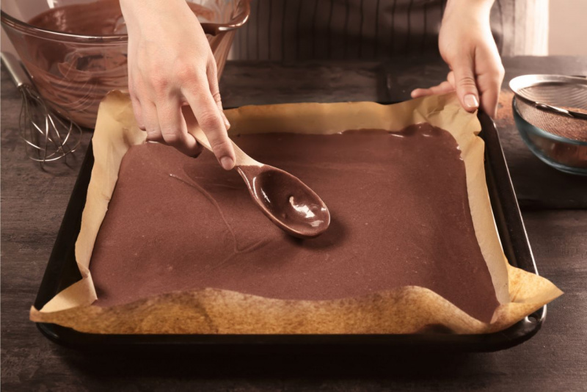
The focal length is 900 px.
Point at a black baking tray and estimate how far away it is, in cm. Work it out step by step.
Position in the image: (302, 343)
Endpoints: (38, 307), (533, 270)
Size in the image = sqrt((533 - 38)^2 + (307 - 270)^2) = 496 px
Physical size ≈ 38.5 cm
Distance from the camera = focal length * physical size / size in the image = 900 * 38.5 / 496 = 69.9 cm
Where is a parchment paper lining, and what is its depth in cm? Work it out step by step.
Position in the image: (294, 312)
Endpoints: (78, 246), (555, 286)
Size in the image = sqrt((555 - 78)^2 + (286 - 246)^2) = 479 px
Physical size ≈ 37.5 cm
Distance from the camera = focal length * physical size / size in the image = 900 * 37.5 / 479 = 70.5 cm
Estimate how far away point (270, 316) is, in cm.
68.8
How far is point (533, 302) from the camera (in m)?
0.680
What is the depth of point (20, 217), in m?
0.868
